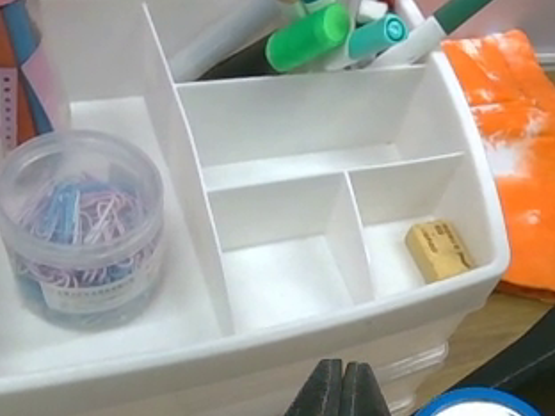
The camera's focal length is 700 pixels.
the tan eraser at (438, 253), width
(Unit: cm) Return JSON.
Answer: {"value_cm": 2.5}
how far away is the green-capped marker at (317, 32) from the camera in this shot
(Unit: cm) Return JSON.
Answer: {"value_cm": 29.1}
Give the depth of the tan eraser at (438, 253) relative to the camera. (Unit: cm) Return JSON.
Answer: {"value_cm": 33.5}
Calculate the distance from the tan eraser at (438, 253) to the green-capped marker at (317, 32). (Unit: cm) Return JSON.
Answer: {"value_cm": 11.4}
